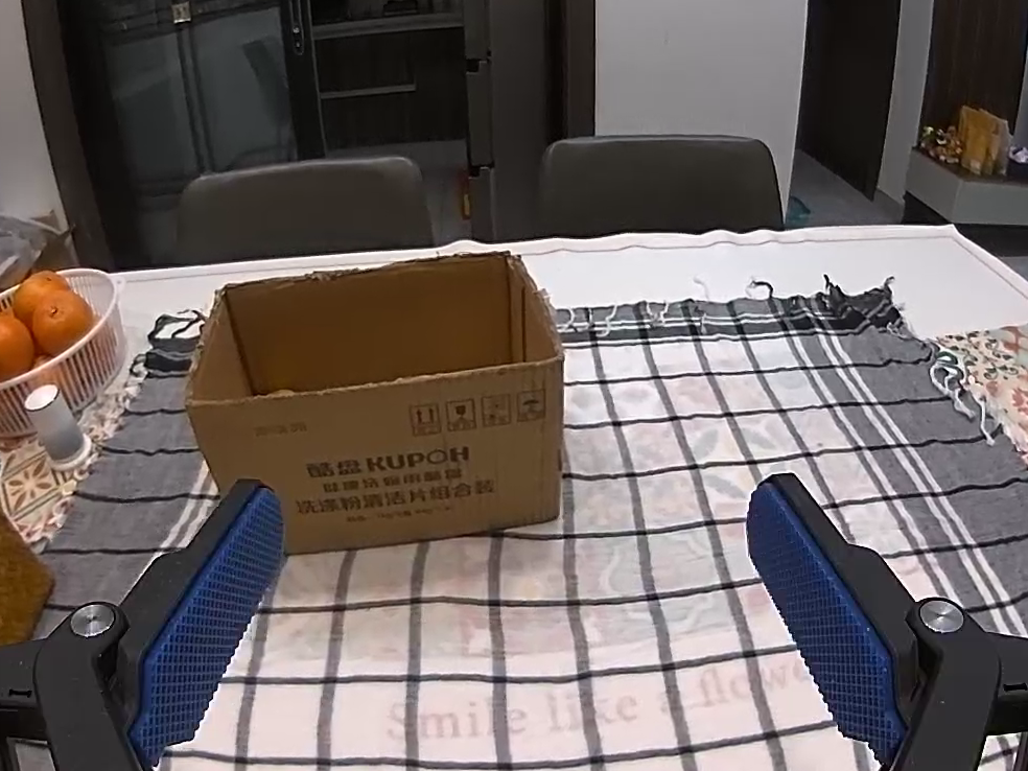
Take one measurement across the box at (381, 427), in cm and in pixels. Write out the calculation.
Real size ≈ 20.6 cm
Edges: (360, 270), (397, 544)
Apparent size = √((397 − 360)² + (544 − 270)²) = 276 px
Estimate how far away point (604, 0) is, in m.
1.448
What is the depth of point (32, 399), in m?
0.467
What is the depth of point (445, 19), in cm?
316.4
